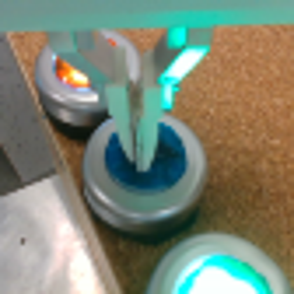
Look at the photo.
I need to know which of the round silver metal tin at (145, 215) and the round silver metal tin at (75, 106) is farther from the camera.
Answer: The round silver metal tin at (75, 106)
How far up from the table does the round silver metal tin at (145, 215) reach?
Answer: 0.043 meters
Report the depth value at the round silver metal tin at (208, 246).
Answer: 0.171 meters
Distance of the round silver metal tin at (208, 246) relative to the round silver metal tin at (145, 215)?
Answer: 0.033 meters
